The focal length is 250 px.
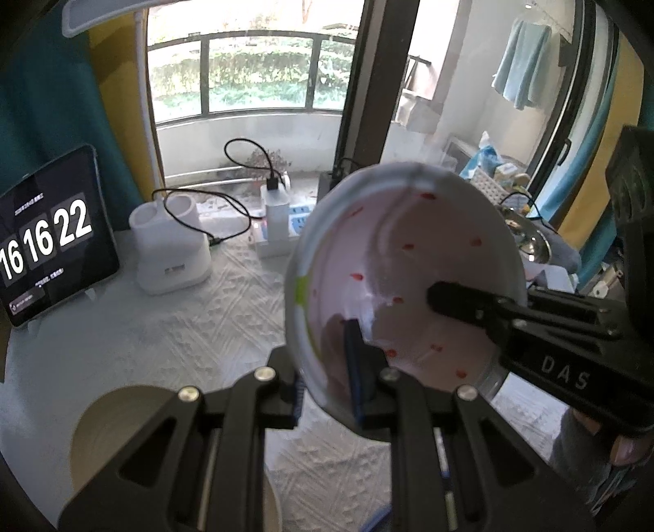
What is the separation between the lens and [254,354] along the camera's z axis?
0.766 feet

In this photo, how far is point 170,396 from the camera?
0.156 meters

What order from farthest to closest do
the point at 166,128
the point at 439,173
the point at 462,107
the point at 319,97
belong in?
the point at 462,107 → the point at 319,97 → the point at 166,128 → the point at 439,173

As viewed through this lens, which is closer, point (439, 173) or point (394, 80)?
point (439, 173)

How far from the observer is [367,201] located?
0.112 metres

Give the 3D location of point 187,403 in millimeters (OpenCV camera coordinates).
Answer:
(-42, 43, 60)

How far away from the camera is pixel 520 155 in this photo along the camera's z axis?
1.550 m

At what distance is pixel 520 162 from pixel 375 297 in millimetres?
2412

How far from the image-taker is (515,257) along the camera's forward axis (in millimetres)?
102

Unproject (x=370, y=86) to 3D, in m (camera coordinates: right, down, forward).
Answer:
(0.076, -0.294, 0.334)

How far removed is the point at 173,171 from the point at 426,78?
215.9 cm

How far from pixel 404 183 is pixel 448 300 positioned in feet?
0.220

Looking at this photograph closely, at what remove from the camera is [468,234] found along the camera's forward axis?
0.393ft

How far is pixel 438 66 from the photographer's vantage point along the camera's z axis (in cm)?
141.5

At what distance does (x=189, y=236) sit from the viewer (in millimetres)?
272

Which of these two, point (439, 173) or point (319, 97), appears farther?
point (319, 97)

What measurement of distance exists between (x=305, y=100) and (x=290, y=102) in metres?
0.114
